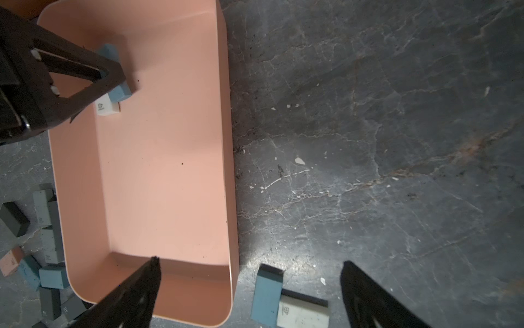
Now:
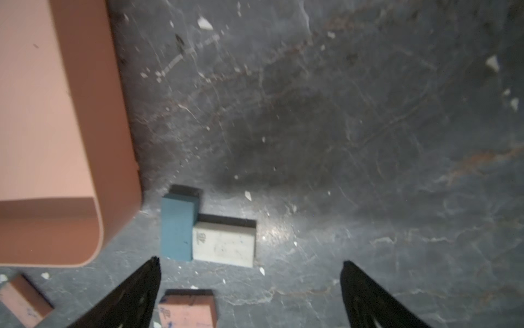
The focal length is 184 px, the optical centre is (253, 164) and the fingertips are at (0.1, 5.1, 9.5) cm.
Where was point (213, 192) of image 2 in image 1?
[294, 274]
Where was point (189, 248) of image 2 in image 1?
[275, 316]
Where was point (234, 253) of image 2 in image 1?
[311, 327]
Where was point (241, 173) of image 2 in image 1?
[318, 263]
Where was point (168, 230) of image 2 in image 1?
[260, 300]
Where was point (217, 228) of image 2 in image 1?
[298, 304]
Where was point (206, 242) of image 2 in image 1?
[289, 314]
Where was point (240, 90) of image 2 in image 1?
[322, 206]
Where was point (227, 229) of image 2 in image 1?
[306, 307]
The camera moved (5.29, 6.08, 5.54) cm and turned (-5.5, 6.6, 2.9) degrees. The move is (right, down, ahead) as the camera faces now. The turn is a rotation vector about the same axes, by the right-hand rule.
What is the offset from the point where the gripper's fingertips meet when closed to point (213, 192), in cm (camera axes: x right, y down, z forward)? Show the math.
Same point in image 1: (294, 274)
Lens distortion: small
Corrected for the turn = (294, 274) rotated by (5.5, -6.6, -2.9) degrees = (275, 248)
Parallax in x = 275 - 213 = 62 px
Pixels from centre = 275 - 253 = 22 px
Depth = (focal length × move right - pixels from centre × move ahead) / parallax = (184 × 5.29 - 22 × 5.54) / 62 = (973.36 - 121.88) / 62 = 851.48 / 62 = 13.7 cm
Right of the camera ≈ -2.9 cm
Down from the camera ≈ 1.9 cm
Offset = (right, down, depth) - fingertips = (-2.9, 1.9, 13.7) - (0.1, 5.1, 9.5) = (-3.0, -3.2, 4.2) cm
Between the fingers? no
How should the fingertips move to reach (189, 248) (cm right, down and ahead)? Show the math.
Same point in image 1: (275, 316)
Lens distortion: small
Corrected for the turn = (275, 316) rotated by (5.5, -6.6, -2.9) degrees = (260, 287)
Parallax in x = 260 - 189 = 71 px
Pixels from centre = 260 - 253 = 7 px
Depth = (focal length × move right - pixels from centre × move ahead) / parallax = (184 × 5.29 - 7 × 5.54) / 71 = (973.36 - 38.78) / 71 = 934.58 / 71 = 13.2 cm
Right of the camera ≈ -4.5 cm
Down from the camera ≈ 5.6 cm
Offset = (right, down, depth) - fingertips = (-4.5, 5.6, 13.2) - (0.1, 5.1, 9.5) = (-4.6, 0.5, 3.7) cm
Between the fingers? no
